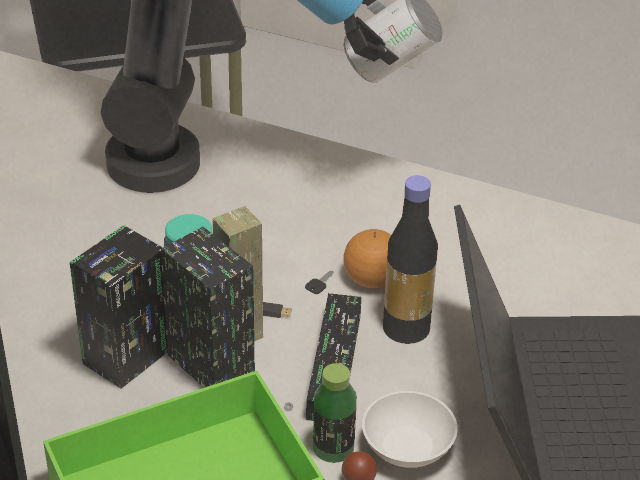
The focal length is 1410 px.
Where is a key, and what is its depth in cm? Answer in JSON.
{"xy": [318, 283], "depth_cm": 184.1}
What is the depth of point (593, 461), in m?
1.604
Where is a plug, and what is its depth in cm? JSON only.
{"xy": [275, 310], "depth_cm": 179.0}
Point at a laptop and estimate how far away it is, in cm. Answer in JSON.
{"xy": [556, 382], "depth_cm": 169.8}
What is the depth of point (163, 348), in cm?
173.1
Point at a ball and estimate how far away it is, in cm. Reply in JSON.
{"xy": [359, 466], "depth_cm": 156.1}
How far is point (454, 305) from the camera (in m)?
1.818
